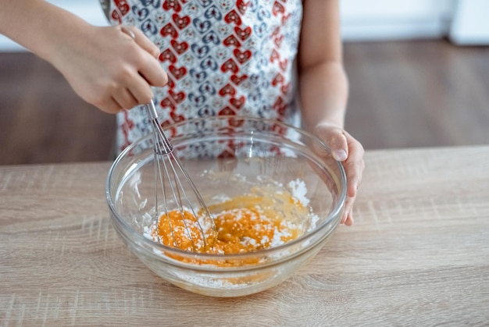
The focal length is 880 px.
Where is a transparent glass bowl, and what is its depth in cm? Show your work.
Pixel: (223, 177)
Edges: (110, 210), (344, 184)
Apparent span = sqrt((344 - 110)^2 + (210 - 184)^2) = 235 px
Physical span: about 24.5 cm
Depth = focal length * physical span / apparent span = 880 * 24.5 / 235 = 91.7 cm
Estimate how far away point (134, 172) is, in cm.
91.8
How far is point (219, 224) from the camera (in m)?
0.88
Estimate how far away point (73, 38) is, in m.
0.79
